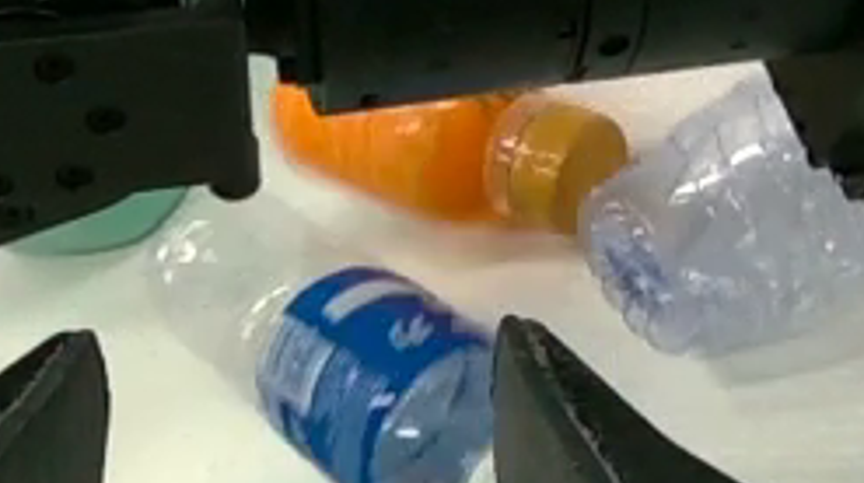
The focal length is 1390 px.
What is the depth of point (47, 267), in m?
0.686
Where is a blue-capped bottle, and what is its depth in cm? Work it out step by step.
Location: (358, 365)
Edge pixels: (293, 443), (419, 288)
Apparent span = √((419 − 293)² + (443 − 288)²) = 200 px
Physical span ≈ 6.3 cm
Distance from the camera = focal length × physical span / apparent span = 1390 × 6.3 / 200 = 43.8 cm
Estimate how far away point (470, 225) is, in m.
0.479
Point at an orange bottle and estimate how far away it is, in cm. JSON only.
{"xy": [522, 162], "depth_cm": 41.8}
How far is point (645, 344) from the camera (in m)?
0.401
